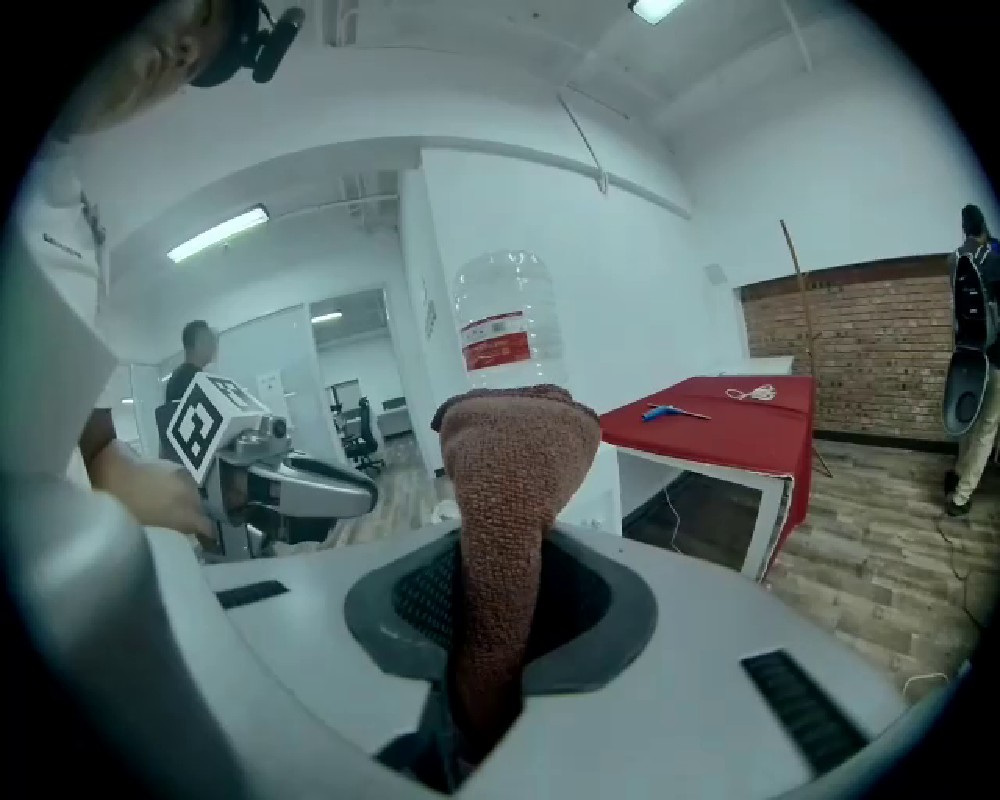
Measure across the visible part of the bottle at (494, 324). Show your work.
Physical size: about 21.1 cm
Endpoints: (460, 330), (556, 316)
Apparent size = sqrt((556 - 460)^2 + (330 - 316)^2) = 97 px
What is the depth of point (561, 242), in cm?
97.6
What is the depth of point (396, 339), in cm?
243.3
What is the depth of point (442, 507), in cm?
180.2
